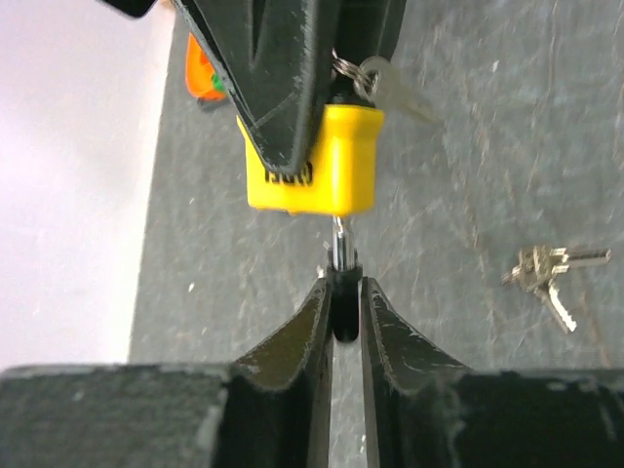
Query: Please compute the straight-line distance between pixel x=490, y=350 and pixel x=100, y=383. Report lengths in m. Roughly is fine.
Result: 0.22 metres
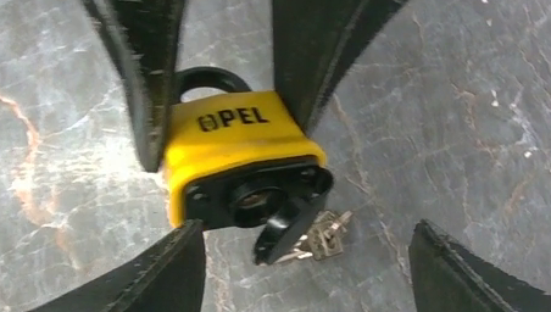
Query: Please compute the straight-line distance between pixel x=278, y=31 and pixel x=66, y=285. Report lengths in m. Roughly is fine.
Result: 0.16 metres
